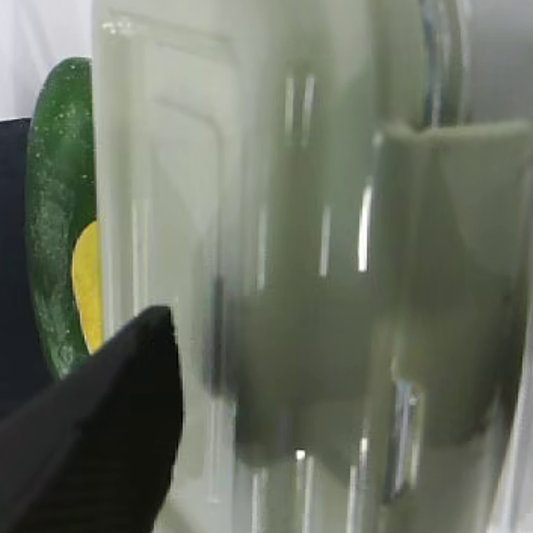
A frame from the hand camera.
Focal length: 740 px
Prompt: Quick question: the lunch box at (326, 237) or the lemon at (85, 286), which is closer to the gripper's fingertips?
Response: lunch box

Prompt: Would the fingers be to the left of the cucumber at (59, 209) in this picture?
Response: No

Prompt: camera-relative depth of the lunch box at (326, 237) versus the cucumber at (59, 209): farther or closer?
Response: closer

